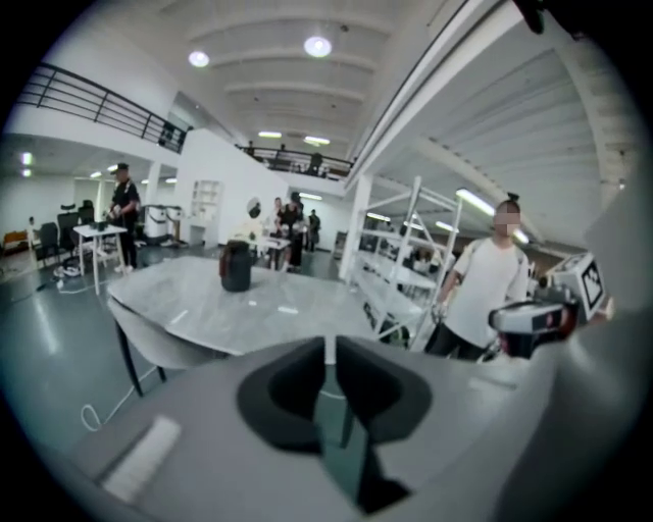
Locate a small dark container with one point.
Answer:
(236, 268)

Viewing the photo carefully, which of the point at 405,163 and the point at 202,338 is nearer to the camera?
the point at 202,338

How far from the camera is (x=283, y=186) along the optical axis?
3845mm

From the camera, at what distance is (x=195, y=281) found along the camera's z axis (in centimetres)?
59.1

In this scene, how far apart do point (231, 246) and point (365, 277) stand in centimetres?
237.5

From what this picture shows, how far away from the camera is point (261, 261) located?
3.637 m

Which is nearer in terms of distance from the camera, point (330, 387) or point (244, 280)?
point (244, 280)

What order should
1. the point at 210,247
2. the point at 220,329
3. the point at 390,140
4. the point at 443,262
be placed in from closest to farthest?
the point at 220,329 → the point at 443,262 → the point at 390,140 → the point at 210,247

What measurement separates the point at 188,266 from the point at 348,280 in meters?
2.842

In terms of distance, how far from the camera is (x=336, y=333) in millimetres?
492

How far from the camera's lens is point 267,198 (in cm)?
384.2

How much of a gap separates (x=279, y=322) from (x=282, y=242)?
5.630 ft

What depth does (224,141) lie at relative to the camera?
3.206m

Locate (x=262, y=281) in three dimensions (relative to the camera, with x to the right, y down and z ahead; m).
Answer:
(-0.349, 0.106, 0.783)

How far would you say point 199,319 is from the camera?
390mm

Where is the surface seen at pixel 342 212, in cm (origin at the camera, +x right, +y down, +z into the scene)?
(57.2, -197.7, 590.9)

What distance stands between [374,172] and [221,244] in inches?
173.70

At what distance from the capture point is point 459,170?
5.379 feet
